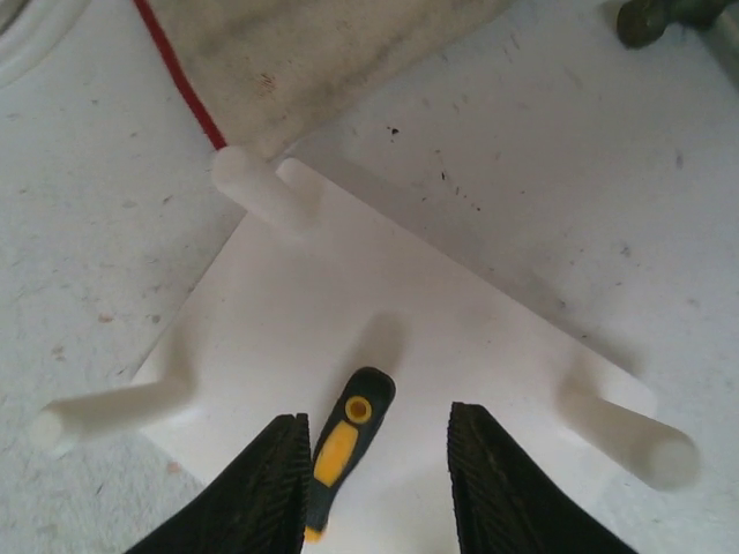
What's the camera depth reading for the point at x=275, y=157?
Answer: 18.3 cm.
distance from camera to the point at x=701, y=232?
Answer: 16.3 cm.
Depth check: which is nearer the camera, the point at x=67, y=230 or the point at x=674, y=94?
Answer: The point at x=674, y=94.
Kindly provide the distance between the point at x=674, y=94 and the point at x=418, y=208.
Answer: 10.8 cm.
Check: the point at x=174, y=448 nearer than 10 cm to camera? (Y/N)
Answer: N.
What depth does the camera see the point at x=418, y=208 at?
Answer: 17.9 cm.
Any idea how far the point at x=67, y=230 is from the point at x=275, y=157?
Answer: 10.1 cm.
